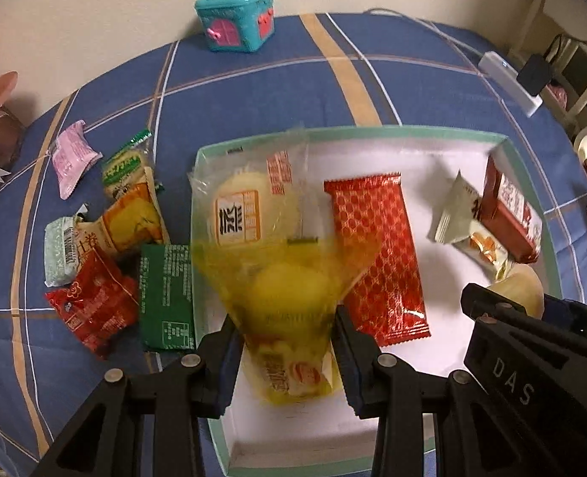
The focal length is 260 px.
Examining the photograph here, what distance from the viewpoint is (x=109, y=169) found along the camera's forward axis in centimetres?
19.0

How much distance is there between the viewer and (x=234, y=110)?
225mm

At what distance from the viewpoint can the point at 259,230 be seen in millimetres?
129

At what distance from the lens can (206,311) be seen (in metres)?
0.145

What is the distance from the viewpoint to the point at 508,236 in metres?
0.146

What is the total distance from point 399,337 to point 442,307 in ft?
0.143

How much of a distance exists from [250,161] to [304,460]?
0.647ft

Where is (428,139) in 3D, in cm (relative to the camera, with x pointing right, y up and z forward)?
(11.8, 8.7, 19.4)

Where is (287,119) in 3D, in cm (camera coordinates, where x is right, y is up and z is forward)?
(-0.5, 10.7, 21.9)

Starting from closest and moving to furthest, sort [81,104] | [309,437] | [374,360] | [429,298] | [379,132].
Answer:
[374,360] → [309,437] → [429,298] → [379,132] → [81,104]

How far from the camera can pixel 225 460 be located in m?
0.117

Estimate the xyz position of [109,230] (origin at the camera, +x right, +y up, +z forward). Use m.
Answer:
(-0.131, 0.006, 0.152)

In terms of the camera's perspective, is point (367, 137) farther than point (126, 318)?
Yes

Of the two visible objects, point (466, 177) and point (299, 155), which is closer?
point (299, 155)

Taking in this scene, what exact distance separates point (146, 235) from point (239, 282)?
10.9cm

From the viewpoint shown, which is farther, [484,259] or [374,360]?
[484,259]

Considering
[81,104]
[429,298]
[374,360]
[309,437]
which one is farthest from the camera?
[81,104]

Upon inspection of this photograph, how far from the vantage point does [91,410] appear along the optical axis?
0.146 feet

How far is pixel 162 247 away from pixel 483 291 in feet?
0.640

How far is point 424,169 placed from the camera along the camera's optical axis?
199mm

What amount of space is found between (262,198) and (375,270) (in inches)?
3.41

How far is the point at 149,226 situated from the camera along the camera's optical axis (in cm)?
16.2

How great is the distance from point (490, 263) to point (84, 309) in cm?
29.8
